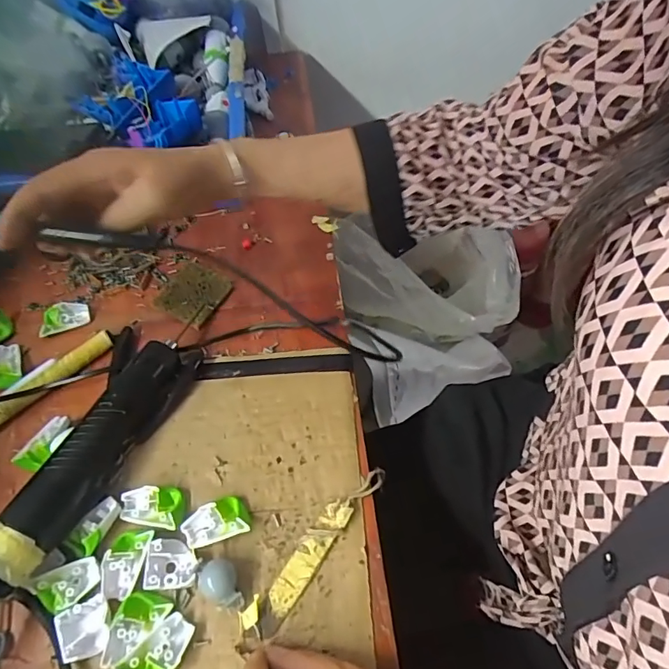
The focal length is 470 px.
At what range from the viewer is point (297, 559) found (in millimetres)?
326

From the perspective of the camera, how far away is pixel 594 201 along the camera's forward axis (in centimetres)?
20.2

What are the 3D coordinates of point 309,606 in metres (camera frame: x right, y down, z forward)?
(-0.016, 0.180, 0.314)

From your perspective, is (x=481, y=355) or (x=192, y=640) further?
(x=481, y=355)

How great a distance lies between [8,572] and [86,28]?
1.952ft

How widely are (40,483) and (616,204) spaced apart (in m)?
0.367

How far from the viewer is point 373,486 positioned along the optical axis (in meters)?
0.355

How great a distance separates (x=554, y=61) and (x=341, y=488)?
0.309 meters

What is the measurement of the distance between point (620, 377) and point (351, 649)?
0.240 meters

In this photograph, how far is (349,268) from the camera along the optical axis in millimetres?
721

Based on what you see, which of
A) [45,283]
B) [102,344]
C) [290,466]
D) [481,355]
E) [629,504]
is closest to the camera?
[629,504]

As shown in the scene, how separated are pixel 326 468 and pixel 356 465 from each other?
0.077ft

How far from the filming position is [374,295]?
71.9cm

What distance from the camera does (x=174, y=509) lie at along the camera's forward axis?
1.131 feet

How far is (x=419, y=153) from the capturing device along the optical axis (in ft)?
1.202

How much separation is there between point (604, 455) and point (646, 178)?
0.114 m

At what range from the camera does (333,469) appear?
0.363 meters

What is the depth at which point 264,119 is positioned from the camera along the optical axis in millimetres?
615

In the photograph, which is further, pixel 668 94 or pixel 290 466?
pixel 290 466

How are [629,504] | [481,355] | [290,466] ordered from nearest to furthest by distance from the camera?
[629,504]
[290,466]
[481,355]

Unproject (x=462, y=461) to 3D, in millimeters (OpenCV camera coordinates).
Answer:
(128, 127, 476)

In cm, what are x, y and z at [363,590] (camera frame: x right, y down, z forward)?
(1.9, 17.1, 31.9)

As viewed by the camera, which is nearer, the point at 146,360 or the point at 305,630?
the point at 305,630
